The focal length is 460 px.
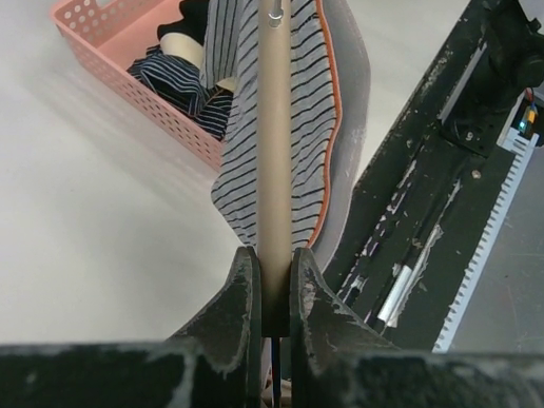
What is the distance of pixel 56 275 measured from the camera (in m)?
0.484

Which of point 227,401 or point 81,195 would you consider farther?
point 81,195

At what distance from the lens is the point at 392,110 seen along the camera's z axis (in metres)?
0.607

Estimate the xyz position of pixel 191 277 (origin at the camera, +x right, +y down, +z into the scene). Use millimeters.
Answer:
(-86, 79, 493)

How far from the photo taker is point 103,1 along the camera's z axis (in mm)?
619

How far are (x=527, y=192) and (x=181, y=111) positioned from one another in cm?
43.4

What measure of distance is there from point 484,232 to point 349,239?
0.536ft

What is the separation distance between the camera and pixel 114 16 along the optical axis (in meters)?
0.600

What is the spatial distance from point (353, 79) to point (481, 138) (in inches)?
19.36

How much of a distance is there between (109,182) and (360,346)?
505 millimetres

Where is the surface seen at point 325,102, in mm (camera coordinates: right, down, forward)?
(18, -34, 151)

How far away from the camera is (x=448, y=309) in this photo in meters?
0.490

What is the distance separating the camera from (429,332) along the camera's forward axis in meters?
0.479

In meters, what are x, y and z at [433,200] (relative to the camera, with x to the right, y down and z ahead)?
(0.197, -0.004, 0.547)

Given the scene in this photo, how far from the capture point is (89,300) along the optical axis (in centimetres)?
47.6

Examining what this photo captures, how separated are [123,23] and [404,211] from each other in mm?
448

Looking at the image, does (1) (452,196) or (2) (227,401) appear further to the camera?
(1) (452,196)

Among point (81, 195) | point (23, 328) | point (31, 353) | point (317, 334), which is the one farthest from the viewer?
point (81, 195)

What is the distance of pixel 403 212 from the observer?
0.540 metres

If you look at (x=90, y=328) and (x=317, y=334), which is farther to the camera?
(x=90, y=328)

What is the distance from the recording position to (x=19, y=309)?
0.467m

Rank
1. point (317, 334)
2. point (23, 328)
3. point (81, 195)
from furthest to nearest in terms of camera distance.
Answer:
point (81, 195) → point (23, 328) → point (317, 334)

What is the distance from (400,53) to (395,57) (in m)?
0.012
